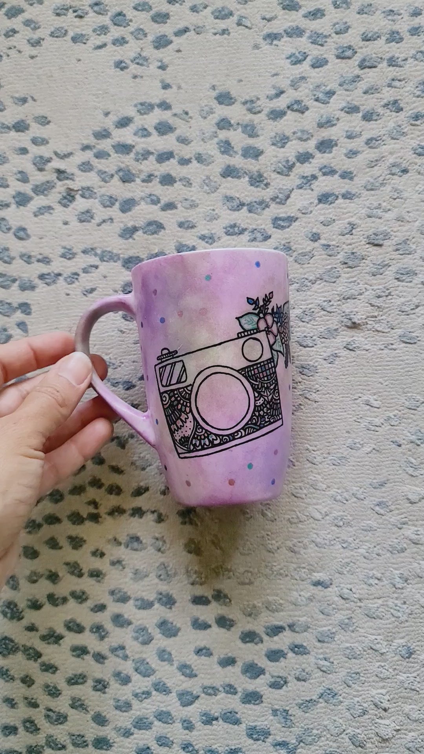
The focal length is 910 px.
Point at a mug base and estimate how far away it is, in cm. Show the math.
Position in the image: (229, 501)
Edges: (178, 504), (279, 495)
Apparent size = √((279 − 178)² + (504 − 495)²) = 101 px
Physical size ≈ 5.0 cm
Distance = focal length × physical size / apparent size = 910 × 5.0 / 101 = 45.0 cm
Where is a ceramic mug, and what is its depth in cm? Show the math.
Position in the image: (210, 371)
Edges: (196, 251), (228, 502)
Apparent size = √((228 − 196)² + (502 − 251)²) = 253 px
Physical size ≈ 12.1 cm
Distance = focal length × physical size / apparent size = 910 × 12.1 / 253 = 43.5 cm
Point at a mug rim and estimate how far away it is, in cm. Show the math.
Position in the image: (210, 251)
Edges: (133, 268), (282, 251)
Apparent size = √((282 − 133)² + (268 − 251)²) = 150 px
Physical size ≈ 7.1 cm
Distance = focal length × physical size / apparent size = 910 × 7.1 / 150 = 43.1 cm
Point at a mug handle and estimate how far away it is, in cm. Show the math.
Position in the image: (96, 382)
Edges: (95, 302), (149, 444)
Apparent size = √((149 − 95)² + (444 − 302)²) = 152 px
Physical size ≈ 7.8 cm
Distance = focal length × physical size / apparent size = 910 × 7.8 / 152 = 46.7 cm
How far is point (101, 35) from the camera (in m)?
0.504
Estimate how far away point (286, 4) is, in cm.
50.0
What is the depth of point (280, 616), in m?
0.493
